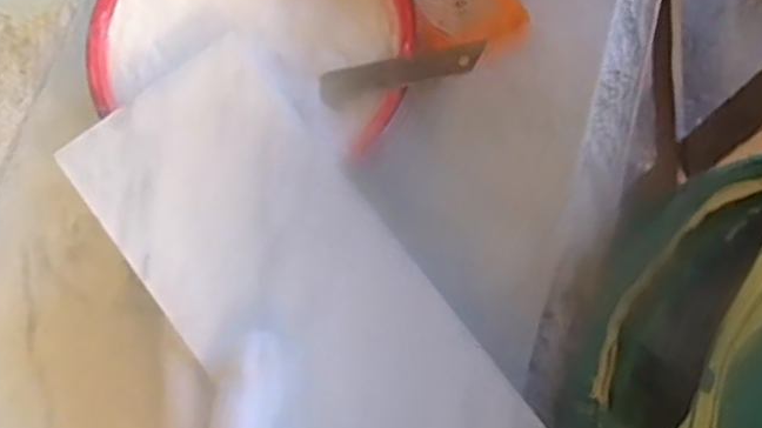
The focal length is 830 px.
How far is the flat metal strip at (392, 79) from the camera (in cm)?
42.2
